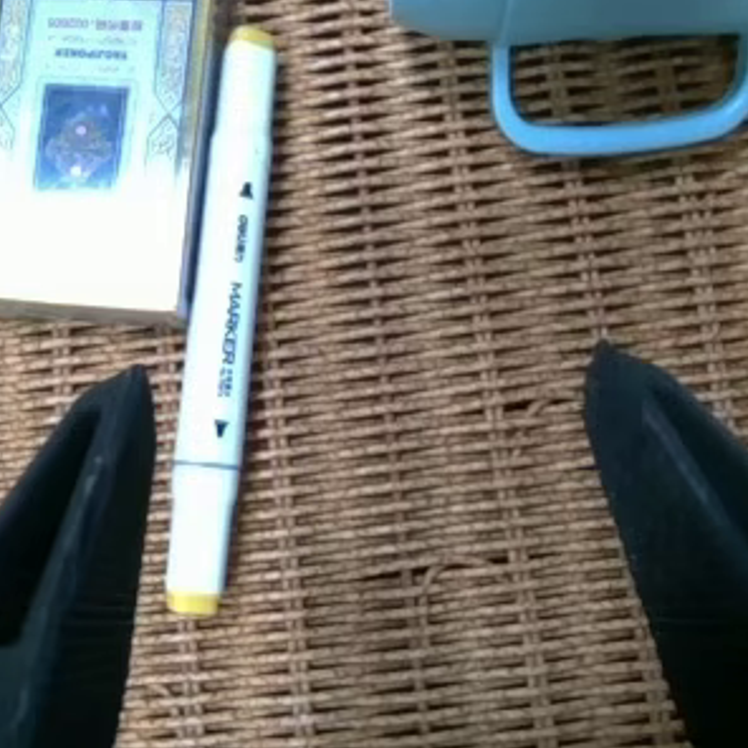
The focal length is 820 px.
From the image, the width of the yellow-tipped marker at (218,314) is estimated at 0.016 m.
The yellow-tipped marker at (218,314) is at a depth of 0.209 m.
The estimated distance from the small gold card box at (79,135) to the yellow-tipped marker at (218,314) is 0.058 m.
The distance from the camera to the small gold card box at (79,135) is 0.208 m.
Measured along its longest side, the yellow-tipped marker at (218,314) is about 0.150 m.
